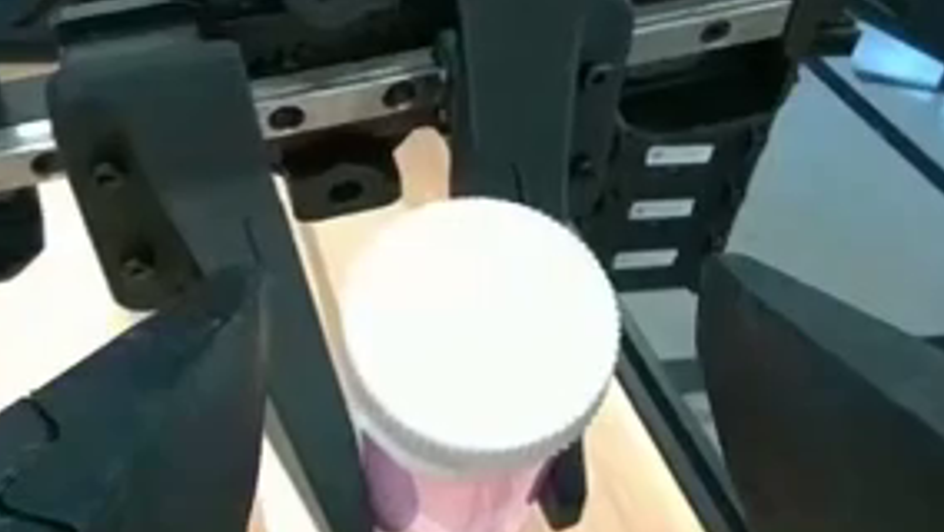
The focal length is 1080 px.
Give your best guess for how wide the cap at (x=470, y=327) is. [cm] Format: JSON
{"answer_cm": 2.6}
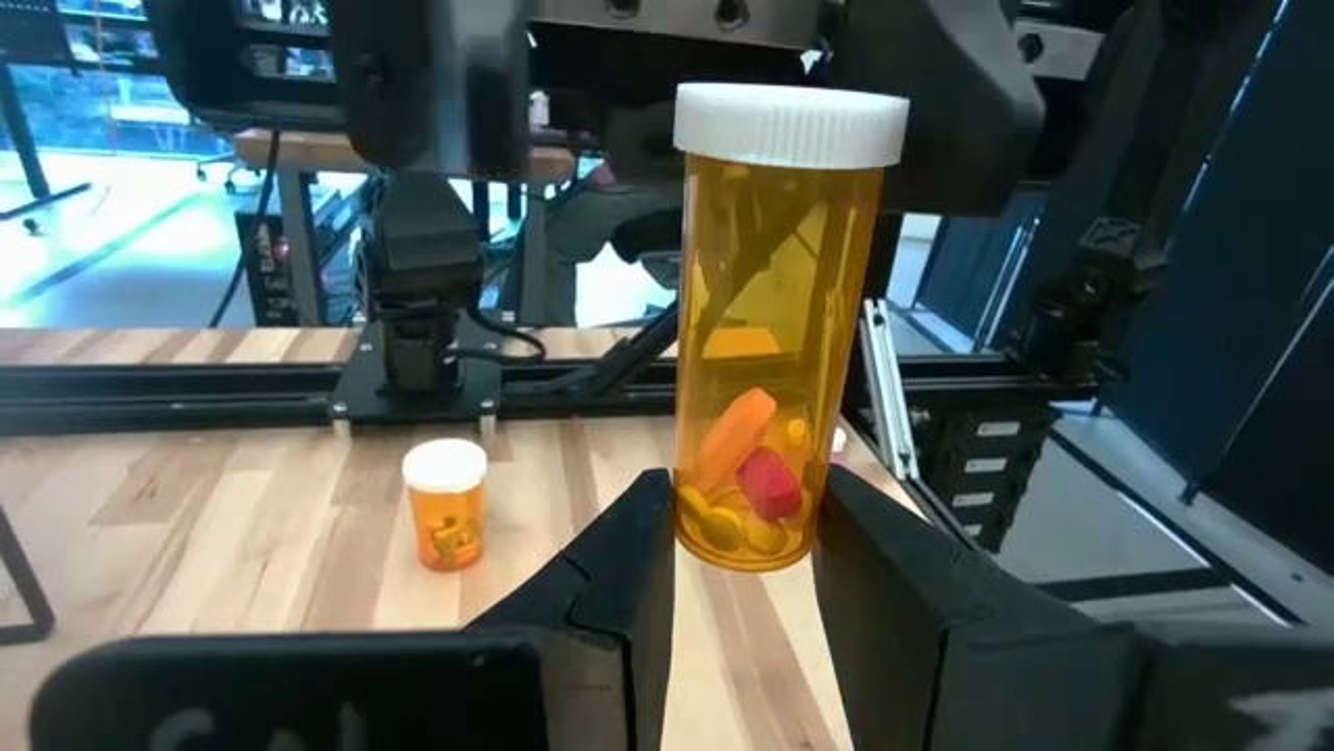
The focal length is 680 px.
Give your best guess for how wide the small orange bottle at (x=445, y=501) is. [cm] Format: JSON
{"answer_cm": 4.0}
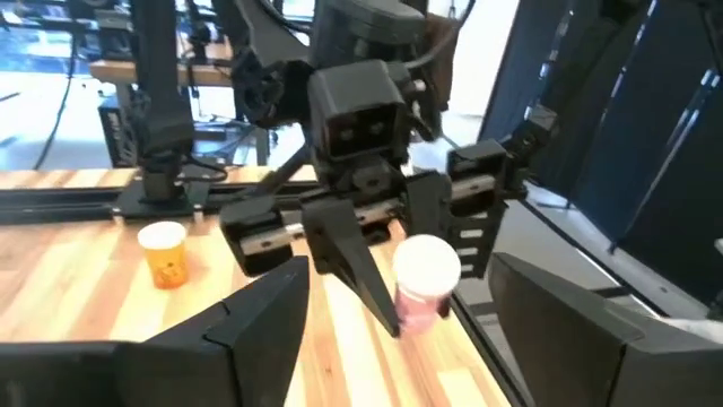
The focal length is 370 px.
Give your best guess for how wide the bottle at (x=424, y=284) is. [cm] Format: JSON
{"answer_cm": 2.4}
